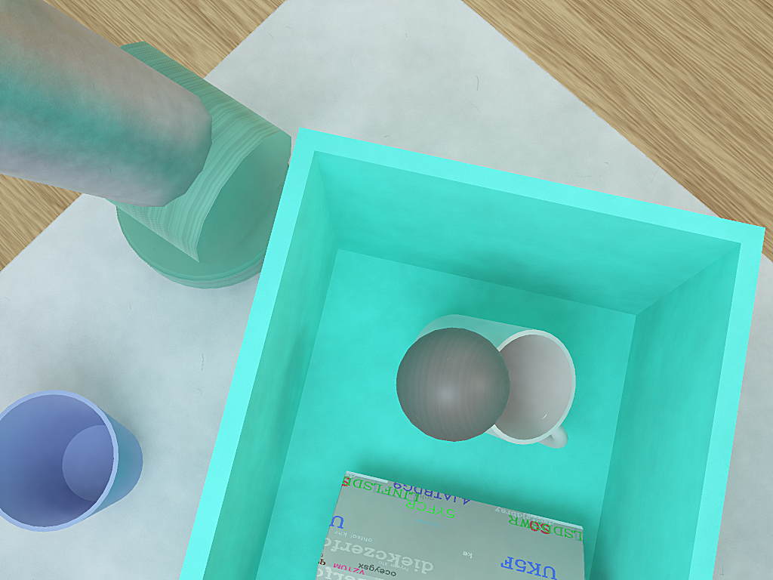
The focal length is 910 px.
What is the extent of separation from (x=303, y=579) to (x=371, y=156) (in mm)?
332

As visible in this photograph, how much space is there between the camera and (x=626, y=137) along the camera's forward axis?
1.460 metres

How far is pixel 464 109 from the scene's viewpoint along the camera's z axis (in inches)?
29.17

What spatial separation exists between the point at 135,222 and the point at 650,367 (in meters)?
0.391

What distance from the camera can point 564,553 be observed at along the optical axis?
60.3 cm

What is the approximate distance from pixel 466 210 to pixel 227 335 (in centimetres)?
24.8

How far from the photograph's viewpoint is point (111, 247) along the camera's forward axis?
2.360 feet

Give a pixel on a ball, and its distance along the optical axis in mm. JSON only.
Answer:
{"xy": [453, 384], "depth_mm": 502}

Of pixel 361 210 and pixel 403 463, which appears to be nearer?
pixel 361 210

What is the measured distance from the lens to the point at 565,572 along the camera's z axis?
58.8cm

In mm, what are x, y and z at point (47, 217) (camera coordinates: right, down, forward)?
(-538, -114, 1440)

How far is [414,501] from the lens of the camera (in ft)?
2.040

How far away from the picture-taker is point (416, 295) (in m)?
0.706

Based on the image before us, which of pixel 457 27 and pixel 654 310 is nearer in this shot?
pixel 654 310

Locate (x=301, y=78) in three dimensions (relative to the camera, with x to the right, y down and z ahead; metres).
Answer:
(-0.070, -0.174, 0.748)

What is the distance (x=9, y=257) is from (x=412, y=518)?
1.041 m

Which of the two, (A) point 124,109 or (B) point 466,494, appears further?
(B) point 466,494

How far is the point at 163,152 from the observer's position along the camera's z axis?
492mm
